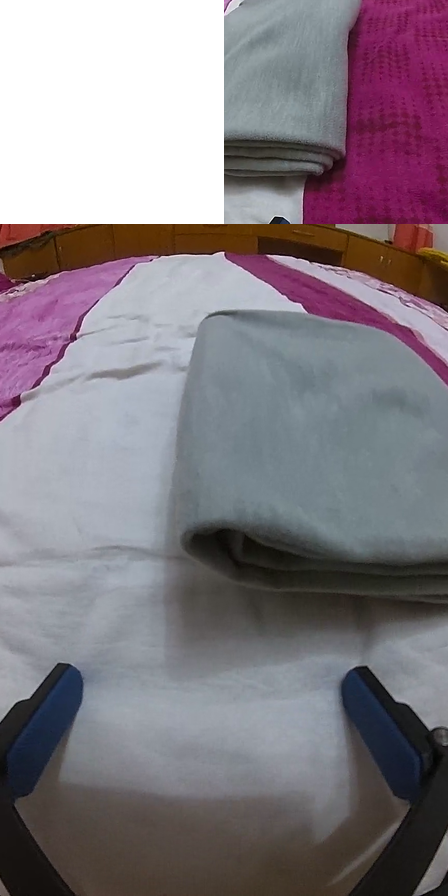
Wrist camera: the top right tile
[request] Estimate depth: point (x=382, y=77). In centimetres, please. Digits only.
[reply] 15.1
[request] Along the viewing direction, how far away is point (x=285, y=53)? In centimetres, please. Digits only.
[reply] 14.5
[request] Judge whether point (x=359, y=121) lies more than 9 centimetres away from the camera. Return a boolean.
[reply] true
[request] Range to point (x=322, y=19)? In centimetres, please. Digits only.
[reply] 15.0
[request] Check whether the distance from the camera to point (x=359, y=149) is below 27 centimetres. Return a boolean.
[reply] true
